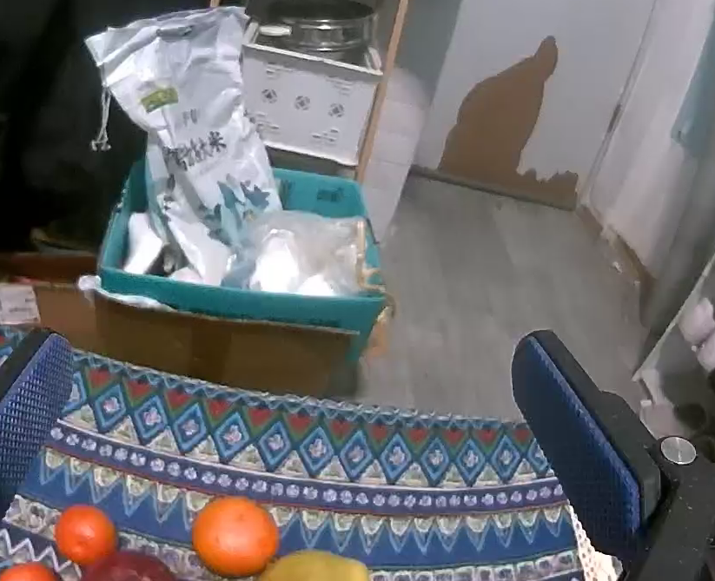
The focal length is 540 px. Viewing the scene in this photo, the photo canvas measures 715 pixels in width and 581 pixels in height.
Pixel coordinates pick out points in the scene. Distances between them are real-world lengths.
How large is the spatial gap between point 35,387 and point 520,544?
443mm

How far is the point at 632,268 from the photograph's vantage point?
163.7cm

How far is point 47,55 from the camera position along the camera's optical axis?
56.8cm

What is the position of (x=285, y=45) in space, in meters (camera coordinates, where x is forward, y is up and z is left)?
(0.821, 0.406, 0.116)

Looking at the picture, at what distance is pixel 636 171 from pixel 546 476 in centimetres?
150.8

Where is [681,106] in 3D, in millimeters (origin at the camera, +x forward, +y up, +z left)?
(1420, 523, -1060)

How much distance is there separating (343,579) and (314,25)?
0.81 m

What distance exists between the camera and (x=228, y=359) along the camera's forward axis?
26.85 inches

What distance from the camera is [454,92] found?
1.60 metres

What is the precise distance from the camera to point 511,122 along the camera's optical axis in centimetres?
167.6

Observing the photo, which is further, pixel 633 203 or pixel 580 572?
pixel 633 203

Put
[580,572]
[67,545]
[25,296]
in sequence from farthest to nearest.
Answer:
[25,296] > [580,572] > [67,545]

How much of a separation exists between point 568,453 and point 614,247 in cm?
183.9

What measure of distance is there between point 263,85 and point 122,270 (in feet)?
1.15

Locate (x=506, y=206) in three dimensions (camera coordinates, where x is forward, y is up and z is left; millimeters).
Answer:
(1789, 275, -519)

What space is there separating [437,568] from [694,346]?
938mm

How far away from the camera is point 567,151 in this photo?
5.765 ft

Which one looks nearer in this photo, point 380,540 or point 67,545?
point 67,545

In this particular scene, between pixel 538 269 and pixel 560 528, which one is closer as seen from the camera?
pixel 560 528

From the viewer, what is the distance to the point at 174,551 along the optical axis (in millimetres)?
360

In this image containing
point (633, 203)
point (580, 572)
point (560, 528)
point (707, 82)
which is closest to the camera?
point (580, 572)

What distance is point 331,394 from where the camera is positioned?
98.7 centimetres

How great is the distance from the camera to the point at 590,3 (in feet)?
4.62
